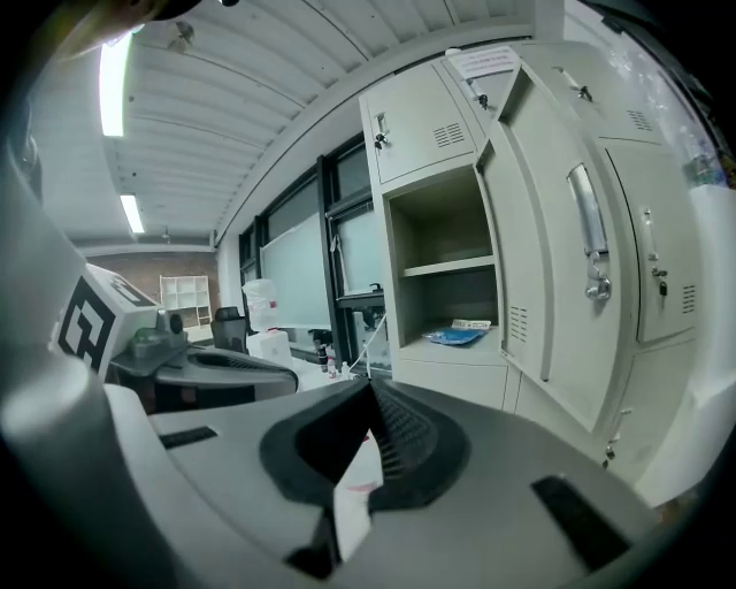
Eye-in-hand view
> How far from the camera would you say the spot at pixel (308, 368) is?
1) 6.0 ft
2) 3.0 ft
1) 6.0 ft
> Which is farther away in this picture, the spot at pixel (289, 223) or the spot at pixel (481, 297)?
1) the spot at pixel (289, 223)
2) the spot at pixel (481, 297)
1) the spot at pixel (289, 223)
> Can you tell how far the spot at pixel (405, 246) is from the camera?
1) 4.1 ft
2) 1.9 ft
2) 1.9 ft
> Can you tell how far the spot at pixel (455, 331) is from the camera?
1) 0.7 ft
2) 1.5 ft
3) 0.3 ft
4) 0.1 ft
2) 1.5 ft
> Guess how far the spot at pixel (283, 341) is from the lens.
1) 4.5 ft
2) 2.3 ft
1) 4.5 ft
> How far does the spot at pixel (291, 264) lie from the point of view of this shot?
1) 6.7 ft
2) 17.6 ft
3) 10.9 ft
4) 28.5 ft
1) 6.7 ft
